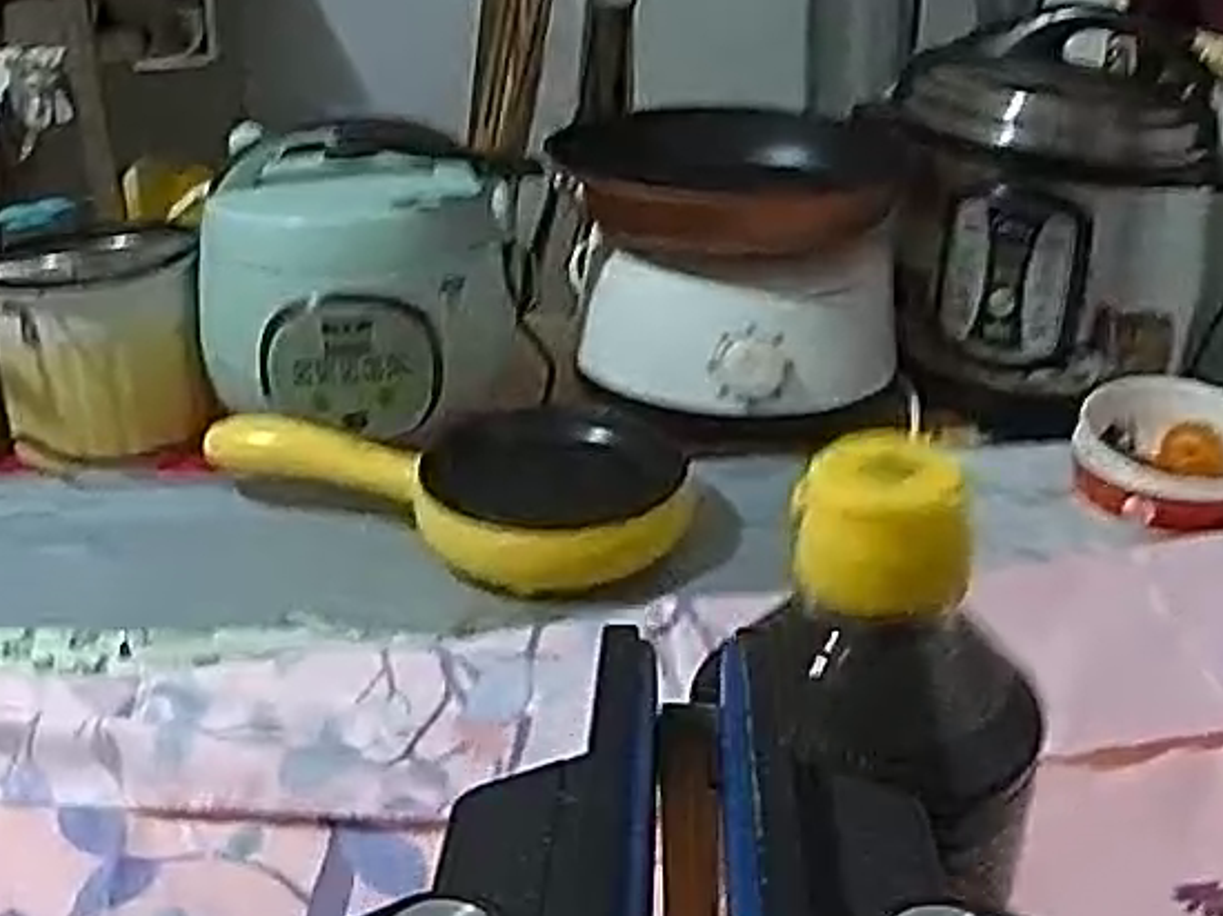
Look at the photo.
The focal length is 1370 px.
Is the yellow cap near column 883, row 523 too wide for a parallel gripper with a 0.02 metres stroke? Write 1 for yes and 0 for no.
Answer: 1
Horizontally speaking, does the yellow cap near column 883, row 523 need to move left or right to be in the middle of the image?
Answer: Left.
